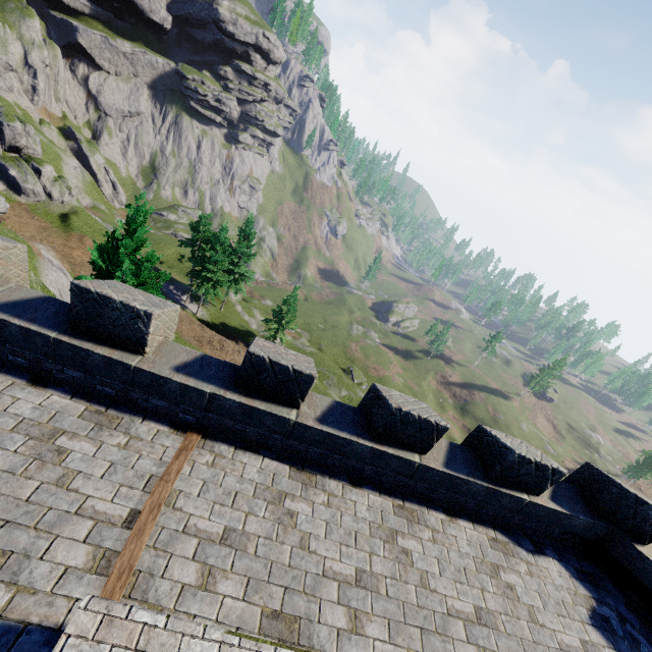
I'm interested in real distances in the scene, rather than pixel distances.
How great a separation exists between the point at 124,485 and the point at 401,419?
4.80 meters

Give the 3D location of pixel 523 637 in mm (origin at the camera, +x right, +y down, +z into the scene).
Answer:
(3413, 5389, 5645)

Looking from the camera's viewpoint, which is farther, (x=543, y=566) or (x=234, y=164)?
(x=234, y=164)

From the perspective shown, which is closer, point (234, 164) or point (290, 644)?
point (290, 644)

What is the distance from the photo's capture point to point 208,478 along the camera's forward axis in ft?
18.5

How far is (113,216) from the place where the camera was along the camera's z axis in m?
57.9

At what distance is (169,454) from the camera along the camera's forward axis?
5688 mm

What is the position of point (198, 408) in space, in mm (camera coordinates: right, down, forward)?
(-2356, 1511, 6008)

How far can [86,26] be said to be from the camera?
56812 millimetres

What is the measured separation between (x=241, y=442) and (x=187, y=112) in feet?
281

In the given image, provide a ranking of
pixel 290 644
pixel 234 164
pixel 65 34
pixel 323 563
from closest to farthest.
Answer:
1. pixel 290 644
2. pixel 323 563
3. pixel 65 34
4. pixel 234 164

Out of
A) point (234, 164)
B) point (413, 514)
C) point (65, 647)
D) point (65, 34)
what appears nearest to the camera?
point (65, 647)

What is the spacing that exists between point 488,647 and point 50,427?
7.95 metres

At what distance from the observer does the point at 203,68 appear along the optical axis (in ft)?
236

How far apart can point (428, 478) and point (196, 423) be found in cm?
481

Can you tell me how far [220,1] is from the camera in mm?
63156

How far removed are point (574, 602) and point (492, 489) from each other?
2.70m

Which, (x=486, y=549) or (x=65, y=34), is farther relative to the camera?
(x=65, y=34)

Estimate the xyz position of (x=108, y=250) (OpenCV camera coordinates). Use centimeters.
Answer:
(-867, -303, 1300)

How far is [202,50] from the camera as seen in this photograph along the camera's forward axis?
69062mm

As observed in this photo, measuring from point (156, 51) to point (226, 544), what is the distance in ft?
303

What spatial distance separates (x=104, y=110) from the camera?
205ft

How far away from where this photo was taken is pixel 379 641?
4.75m
